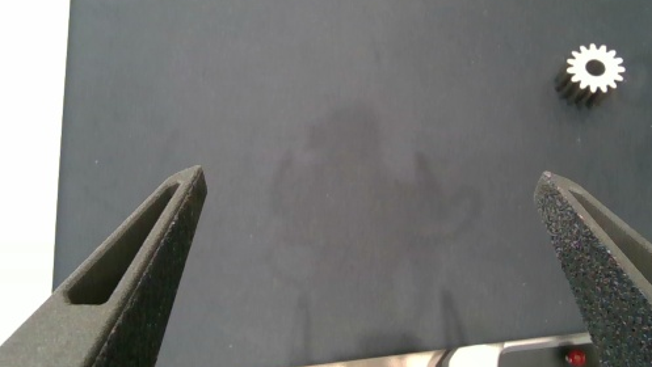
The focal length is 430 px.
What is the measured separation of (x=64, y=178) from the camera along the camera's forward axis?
1.231ft

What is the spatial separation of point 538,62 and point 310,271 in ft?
0.846

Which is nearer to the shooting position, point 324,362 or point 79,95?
point 324,362

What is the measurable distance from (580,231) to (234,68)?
0.342 metres

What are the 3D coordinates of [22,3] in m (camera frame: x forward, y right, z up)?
(0.438, -0.305, 0.182)

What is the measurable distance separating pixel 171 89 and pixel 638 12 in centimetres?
41.2

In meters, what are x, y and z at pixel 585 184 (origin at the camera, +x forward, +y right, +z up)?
(0.323, 0.201, -0.001)

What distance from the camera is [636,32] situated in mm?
353

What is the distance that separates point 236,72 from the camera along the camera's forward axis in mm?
387

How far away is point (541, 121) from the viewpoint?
0.341 meters

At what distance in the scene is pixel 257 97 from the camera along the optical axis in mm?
377

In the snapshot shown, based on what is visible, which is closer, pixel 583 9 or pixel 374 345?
pixel 374 345

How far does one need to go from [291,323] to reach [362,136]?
0.522 feet

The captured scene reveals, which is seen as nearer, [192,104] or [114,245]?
[114,245]

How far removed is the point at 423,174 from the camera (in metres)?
0.341

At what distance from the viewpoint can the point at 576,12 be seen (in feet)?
1.195

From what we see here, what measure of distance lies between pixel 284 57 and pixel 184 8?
11.5 cm

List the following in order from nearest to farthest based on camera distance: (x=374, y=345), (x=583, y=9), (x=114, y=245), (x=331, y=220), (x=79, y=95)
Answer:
(x=114, y=245), (x=374, y=345), (x=331, y=220), (x=583, y=9), (x=79, y=95)

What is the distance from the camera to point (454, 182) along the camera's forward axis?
335mm

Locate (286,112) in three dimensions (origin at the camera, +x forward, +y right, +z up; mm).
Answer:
(370, -34, 61)

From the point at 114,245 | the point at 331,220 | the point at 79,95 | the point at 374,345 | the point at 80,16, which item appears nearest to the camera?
the point at 114,245

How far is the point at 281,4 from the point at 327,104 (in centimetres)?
11.3

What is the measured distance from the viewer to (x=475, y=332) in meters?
0.303
